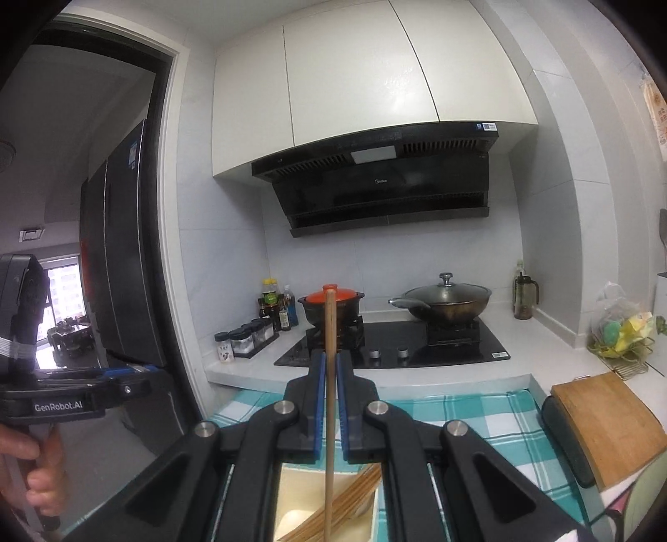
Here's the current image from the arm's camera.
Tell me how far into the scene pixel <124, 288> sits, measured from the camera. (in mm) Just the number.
848
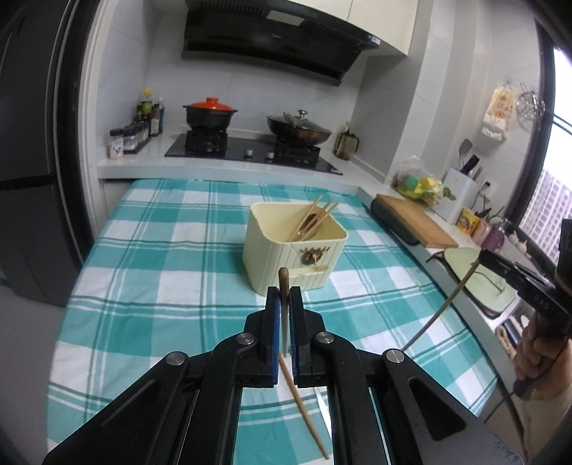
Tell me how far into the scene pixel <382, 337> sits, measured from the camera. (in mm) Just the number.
365
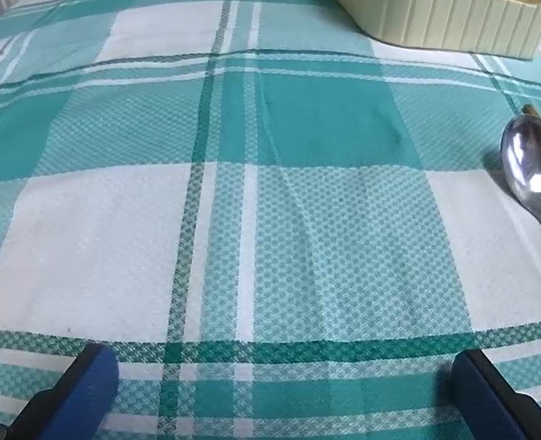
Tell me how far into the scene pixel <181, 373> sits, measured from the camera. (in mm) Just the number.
106
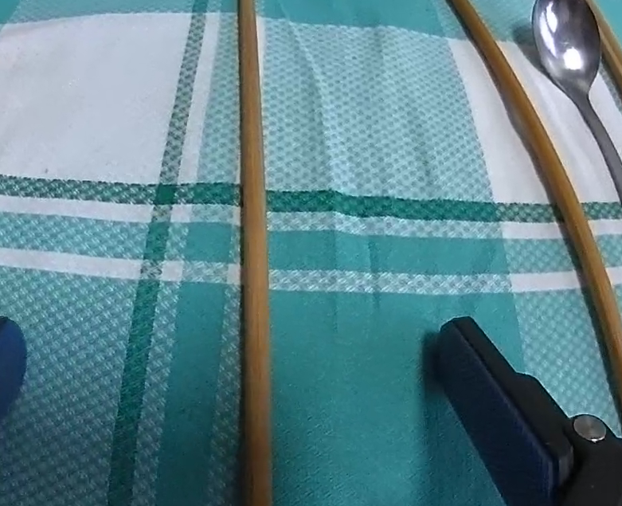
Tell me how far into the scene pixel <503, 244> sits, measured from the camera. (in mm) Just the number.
133
